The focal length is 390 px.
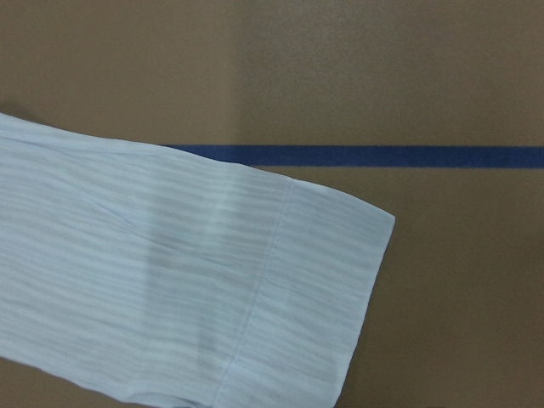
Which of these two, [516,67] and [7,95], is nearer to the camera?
[516,67]

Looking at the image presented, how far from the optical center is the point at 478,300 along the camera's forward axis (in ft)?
0.572

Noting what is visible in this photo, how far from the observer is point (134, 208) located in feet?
0.624

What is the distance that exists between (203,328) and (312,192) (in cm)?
8.1

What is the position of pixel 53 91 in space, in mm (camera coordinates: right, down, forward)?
(-112, -57, 200)

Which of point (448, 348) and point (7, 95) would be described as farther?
point (7, 95)

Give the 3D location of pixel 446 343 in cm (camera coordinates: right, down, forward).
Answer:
(7.7, 6.3, 17.5)

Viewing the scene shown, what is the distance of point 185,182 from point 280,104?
5.9 centimetres

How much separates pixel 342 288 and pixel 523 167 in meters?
0.097

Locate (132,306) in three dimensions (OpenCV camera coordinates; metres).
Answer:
(-0.067, 0.049, 0.187)

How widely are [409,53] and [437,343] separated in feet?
0.438

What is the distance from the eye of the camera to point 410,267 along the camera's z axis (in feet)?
0.584

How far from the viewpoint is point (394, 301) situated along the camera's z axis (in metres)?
0.178

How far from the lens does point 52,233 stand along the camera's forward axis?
19.5cm

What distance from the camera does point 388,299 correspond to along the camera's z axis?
0.178 m

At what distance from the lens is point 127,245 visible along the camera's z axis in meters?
0.190

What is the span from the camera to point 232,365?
18.0 centimetres

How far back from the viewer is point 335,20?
0.188 meters

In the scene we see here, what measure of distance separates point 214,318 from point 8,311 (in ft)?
0.344

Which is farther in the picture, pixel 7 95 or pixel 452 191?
pixel 7 95

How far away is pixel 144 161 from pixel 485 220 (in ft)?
0.528
